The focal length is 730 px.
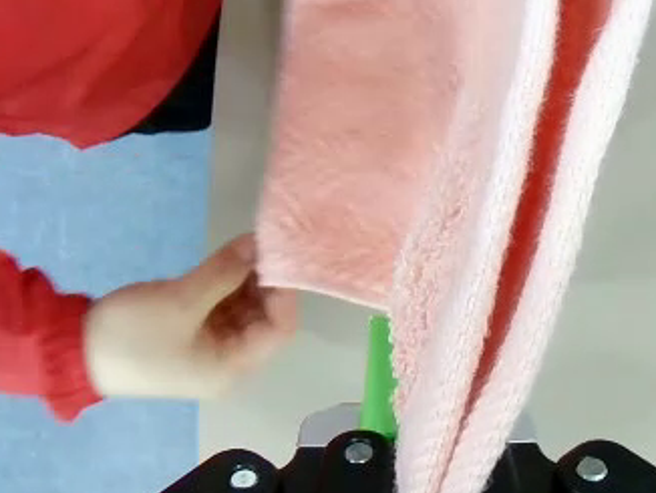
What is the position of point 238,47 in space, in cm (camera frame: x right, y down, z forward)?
(-7.2, -15.4, 55.3)

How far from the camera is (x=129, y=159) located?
1630 millimetres

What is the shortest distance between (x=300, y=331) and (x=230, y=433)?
0.12 meters

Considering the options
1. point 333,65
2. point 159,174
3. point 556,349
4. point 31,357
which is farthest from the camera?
point 159,174

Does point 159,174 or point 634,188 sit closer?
point 634,188

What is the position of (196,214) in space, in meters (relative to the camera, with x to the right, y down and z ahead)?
(-0.292, -0.067, 1.597)

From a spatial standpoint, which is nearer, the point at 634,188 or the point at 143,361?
the point at 143,361

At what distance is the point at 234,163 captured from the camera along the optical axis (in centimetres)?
57.2

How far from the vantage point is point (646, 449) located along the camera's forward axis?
512mm

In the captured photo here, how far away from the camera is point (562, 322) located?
513mm

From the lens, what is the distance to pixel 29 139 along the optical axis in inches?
67.97

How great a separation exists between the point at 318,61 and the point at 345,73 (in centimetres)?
2.0

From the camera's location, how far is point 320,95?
47.1 cm

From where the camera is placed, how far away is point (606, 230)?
490 mm

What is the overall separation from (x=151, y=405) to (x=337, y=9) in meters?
1.46

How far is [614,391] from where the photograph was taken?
1.677 feet

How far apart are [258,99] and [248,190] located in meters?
0.07

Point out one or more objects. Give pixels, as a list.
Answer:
- towel [475,73]
